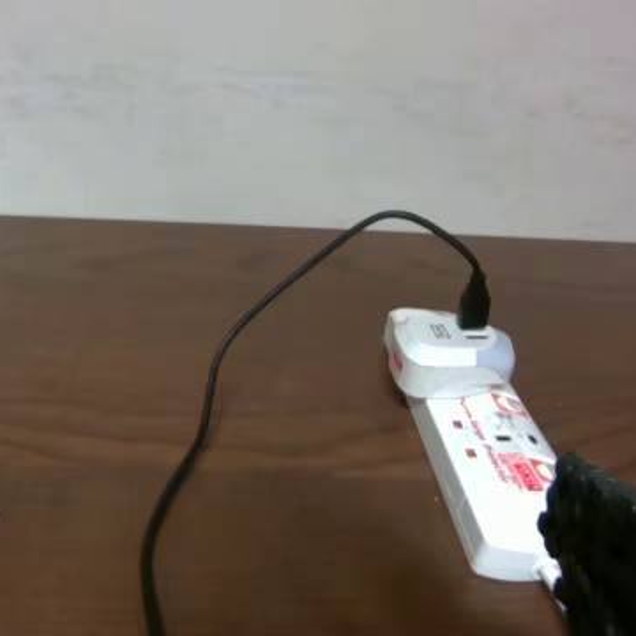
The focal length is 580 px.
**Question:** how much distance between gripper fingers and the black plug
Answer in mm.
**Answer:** about 278 millimetres

